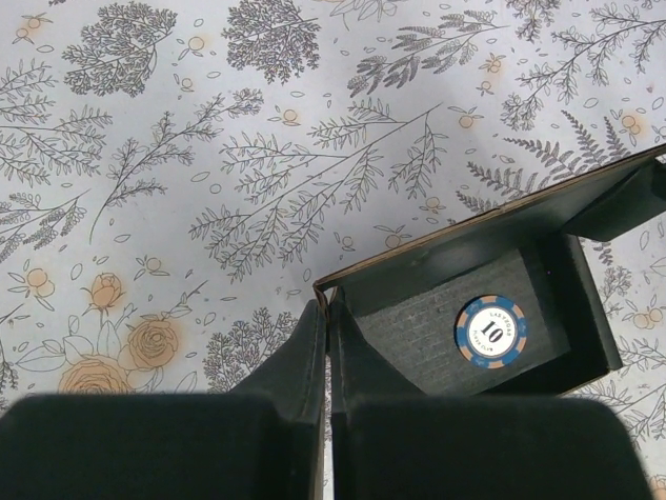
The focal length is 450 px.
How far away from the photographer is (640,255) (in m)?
0.272

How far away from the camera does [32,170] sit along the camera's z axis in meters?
0.258

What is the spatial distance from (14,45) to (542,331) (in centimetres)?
34.6

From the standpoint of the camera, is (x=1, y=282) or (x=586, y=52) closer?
(x=1, y=282)

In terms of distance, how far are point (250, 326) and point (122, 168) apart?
0.384ft

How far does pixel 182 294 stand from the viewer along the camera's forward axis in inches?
9.99

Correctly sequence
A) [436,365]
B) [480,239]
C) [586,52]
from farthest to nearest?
1. [586,52]
2. [436,365]
3. [480,239]

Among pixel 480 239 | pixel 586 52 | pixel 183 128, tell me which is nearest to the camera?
pixel 480 239

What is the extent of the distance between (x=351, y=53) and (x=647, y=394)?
270 millimetres

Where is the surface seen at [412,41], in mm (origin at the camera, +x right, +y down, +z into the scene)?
(50, -130, 281)

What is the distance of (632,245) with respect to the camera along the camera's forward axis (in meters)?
0.272

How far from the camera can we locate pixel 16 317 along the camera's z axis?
0.811 ft

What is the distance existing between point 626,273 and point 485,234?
6.77 inches

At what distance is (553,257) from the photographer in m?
0.243

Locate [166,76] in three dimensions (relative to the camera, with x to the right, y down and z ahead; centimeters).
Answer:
(-9.9, -10.3, 26.9)

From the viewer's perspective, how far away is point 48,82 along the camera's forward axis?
265mm

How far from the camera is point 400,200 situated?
0.268 metres

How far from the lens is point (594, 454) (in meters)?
0.031

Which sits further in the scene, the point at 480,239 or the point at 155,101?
the point at 155,101

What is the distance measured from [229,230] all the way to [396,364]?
11.9cm

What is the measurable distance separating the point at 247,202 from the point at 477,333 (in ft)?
0.483

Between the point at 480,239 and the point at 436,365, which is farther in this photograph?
the point at 436,365

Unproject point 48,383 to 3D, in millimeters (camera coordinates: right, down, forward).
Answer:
(-154, 72, 244)
